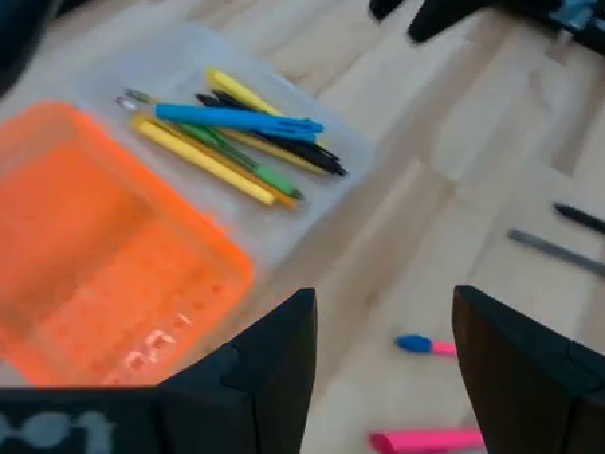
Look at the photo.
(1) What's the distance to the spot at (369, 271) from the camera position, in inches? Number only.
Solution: 13.0
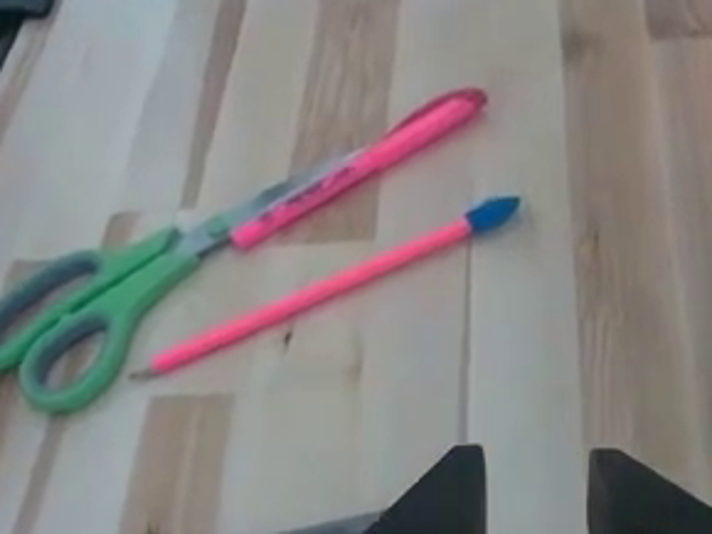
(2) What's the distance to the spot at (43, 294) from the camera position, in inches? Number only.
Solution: 15.3
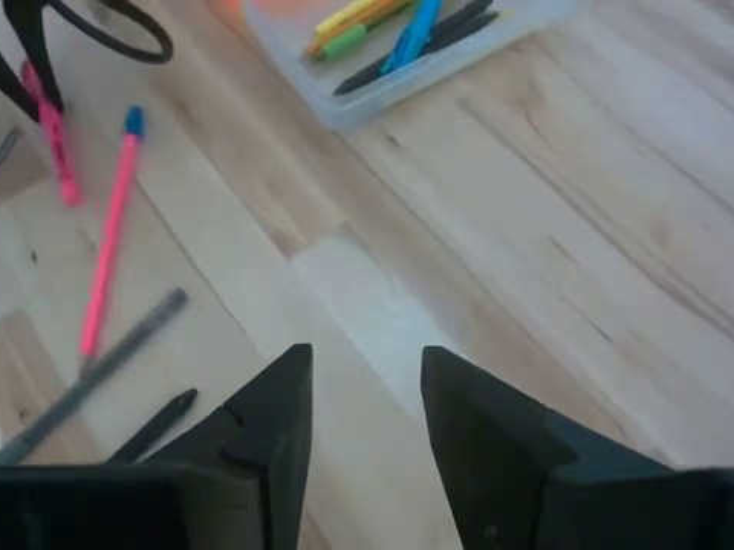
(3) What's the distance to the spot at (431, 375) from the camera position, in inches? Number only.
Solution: 3.9
